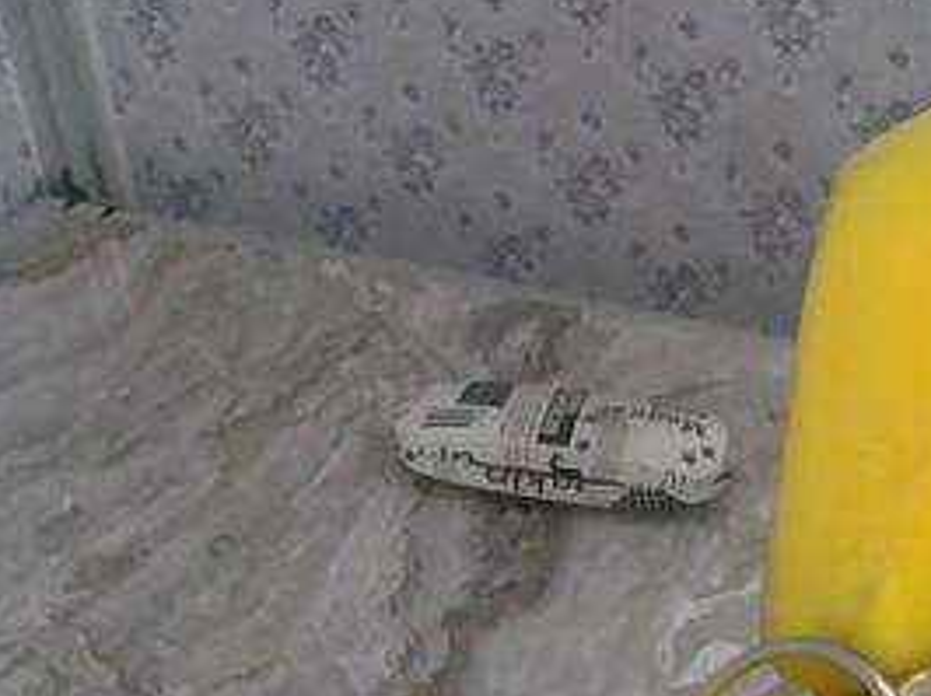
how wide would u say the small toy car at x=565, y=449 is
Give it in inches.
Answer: 2.2 in
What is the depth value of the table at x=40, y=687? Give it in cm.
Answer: 56.2 cm
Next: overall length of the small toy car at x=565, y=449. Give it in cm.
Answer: 15.9 cm
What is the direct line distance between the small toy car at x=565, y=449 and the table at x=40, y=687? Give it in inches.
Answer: 9.5 in
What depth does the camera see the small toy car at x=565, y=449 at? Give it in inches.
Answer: 24.9 in
